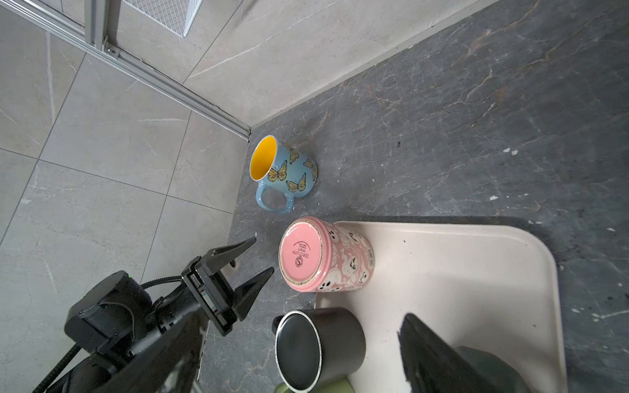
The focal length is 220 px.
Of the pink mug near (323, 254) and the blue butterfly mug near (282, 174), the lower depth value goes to the pink mug.
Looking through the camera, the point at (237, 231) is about 0.643 m away.
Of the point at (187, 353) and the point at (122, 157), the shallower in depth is the point at (187, 353).
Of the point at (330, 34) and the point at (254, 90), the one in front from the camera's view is the point at (330, 34).
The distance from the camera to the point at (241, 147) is 0.817 m.
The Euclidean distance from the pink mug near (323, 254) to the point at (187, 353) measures 0.180 m.
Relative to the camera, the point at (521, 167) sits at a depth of 0.239 m.
